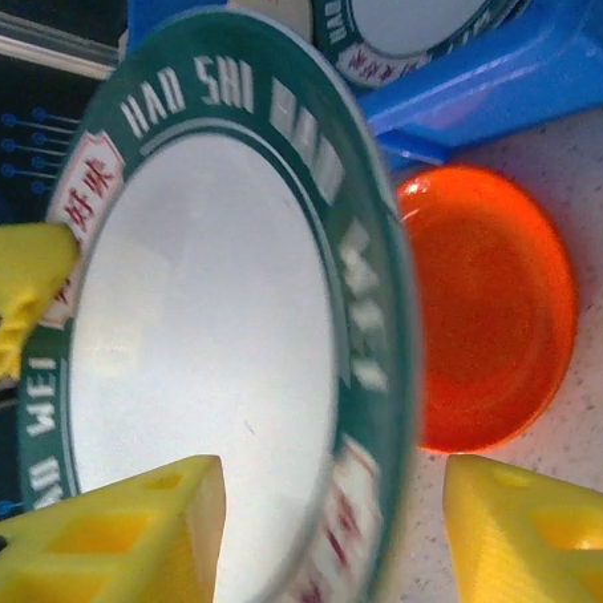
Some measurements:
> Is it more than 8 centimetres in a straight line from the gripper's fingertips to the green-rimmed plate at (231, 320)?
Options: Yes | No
No
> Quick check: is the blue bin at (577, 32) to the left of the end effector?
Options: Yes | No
No
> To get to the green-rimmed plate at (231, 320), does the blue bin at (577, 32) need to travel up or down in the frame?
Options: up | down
down
